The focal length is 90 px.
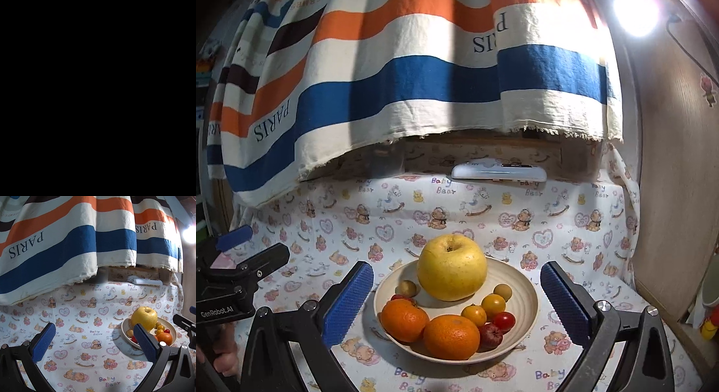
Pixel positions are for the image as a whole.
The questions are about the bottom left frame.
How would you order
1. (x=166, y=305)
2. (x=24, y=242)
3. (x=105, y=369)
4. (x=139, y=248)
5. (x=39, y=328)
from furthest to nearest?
(x=166, y=305) → (x=139, y=248) → (x=39, y=328) → (x=24, y=242) → (x=105, y=369)

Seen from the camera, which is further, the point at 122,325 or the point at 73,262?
the point at 122,325

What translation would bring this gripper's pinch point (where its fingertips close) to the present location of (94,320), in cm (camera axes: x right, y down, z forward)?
(-0.5, 5.2, 18.1)

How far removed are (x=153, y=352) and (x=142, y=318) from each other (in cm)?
20.0

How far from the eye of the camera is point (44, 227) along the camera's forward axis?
176mm

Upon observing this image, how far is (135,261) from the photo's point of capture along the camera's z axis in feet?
0.799

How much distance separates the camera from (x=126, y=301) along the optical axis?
1.052ft

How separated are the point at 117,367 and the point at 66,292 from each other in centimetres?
24.6

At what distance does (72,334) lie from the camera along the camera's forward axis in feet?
0.850

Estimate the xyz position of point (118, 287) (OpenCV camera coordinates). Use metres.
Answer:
(0.067, -0.023, 0.301)

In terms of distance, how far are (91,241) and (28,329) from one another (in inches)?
13.45

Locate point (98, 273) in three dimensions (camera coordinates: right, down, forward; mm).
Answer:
(1, -66, 293)

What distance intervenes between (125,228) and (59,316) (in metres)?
0.341

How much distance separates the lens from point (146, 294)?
329 mm

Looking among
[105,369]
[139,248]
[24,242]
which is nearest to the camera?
[105,369]

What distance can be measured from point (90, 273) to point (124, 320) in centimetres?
20.8

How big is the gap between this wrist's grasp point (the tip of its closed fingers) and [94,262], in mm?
116

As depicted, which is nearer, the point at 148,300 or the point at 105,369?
the point at 105,369

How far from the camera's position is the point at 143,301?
1.107 ft

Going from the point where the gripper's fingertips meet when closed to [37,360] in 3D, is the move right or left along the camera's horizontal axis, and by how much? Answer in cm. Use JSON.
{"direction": "left", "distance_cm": 4.5}

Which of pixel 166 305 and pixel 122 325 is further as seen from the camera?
pixel 166 305

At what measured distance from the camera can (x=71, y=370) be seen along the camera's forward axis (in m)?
0.137

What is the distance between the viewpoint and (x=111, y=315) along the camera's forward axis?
32.3 centimetres

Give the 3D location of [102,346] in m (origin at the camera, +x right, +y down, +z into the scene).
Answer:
(0.013, 0.138, 0.216)

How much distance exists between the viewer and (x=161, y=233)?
0.226 m

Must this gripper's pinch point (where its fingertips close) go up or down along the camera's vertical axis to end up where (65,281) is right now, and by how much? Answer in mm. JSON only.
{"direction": "up", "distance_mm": 66}

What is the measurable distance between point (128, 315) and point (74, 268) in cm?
26.9
